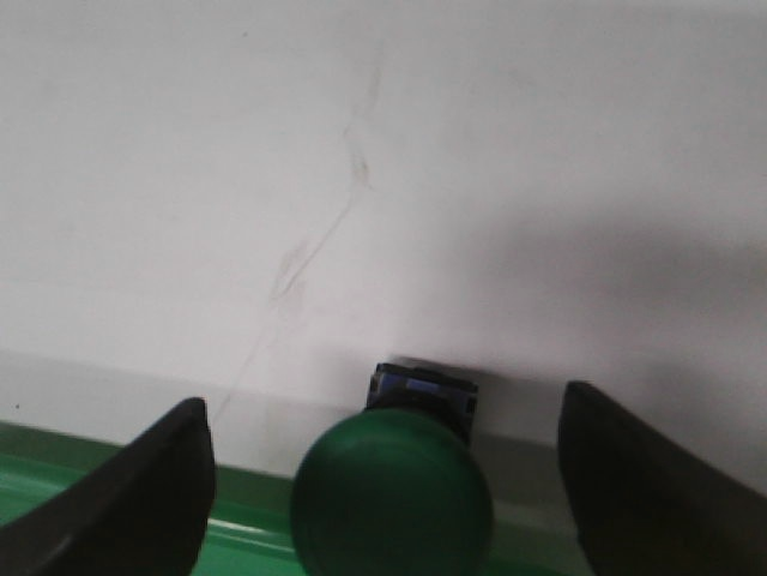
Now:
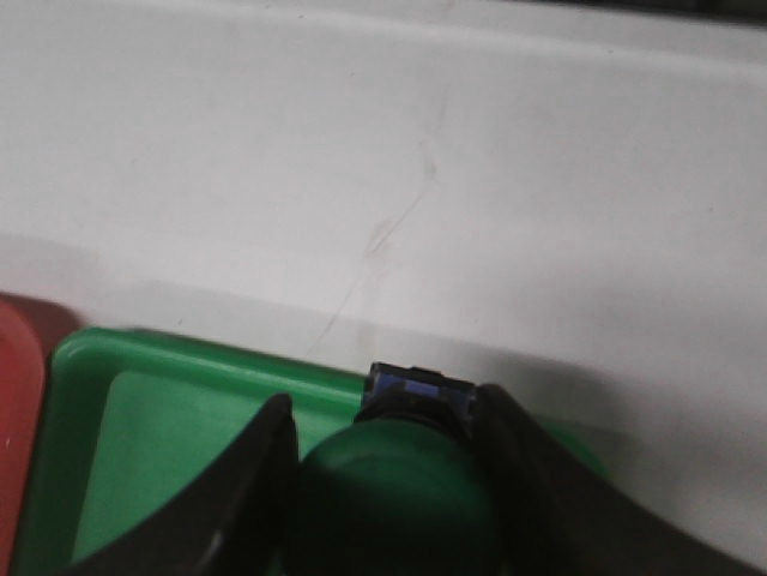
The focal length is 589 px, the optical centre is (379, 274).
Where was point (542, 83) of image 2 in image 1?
[516, 34]
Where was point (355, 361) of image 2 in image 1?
[262, 456]
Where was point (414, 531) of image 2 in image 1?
moved
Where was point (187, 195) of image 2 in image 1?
[18, 220]
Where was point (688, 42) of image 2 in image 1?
out of view
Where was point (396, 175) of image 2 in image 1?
[311, 180]
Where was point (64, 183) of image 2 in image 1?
out of view
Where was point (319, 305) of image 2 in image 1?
[209, 374]
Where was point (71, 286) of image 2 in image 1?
out of view
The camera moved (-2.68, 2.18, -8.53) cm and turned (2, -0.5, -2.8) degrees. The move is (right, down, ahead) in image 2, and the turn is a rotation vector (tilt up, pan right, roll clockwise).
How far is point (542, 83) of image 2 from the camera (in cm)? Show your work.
Same point in image 1: (516, 34)
Lens distortion: small
Without the rotation = (516, 34) rotated by (-2, 0.5, 2.8) degrees = (531, 64)
Disparity in y = 64 − 83 = -19 px
Pixels from centre = 64 − 274 = -210 px
Depth = (focal length × move down − pixels from centre × move ahead) / disparity = (589 × 2.18 − (-210) × (-8.53)) / (-19) = (1284.02 − 1791.3) / (-19) = -507.28 / (-19) = 26.7 cm
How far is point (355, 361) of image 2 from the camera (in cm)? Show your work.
Same point in image 1: (262, 456)
Lens distortion: small
Without the rotation = (262, 456) rotated by (-2, 0.5, 2.8) degrees = (257, 473)
Disparity in y = 473 − 361 = 112 px
Pixels from centre = 473 − 274 = 199 px
Depth = (focal length × move down − pixels from centre × move ahead) / disparity = (589 × 2.18 − 199 × (-8.53)) / 112 = (1284.02 − (-1697.47)) / 112 = 2981.49 / 112 = 26.6 cm
